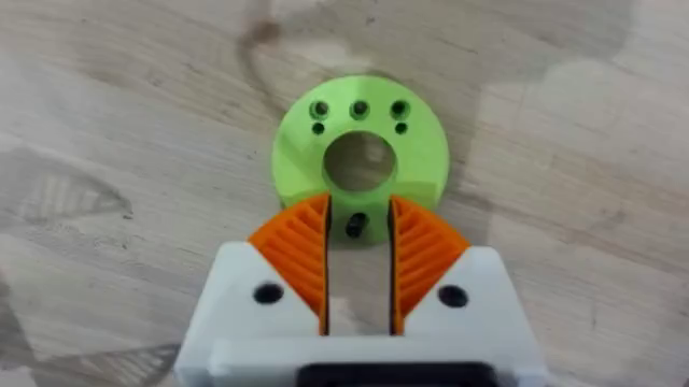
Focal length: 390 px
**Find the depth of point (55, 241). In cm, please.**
roughly 23.9 centimetres

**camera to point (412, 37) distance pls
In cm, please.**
roughly 19.5 centimetres

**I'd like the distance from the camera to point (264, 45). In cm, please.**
roughly 19.8 centimetres

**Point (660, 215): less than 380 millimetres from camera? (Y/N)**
Y

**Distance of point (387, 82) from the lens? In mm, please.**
roughly 201 millimetres

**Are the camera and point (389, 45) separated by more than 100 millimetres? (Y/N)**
Y

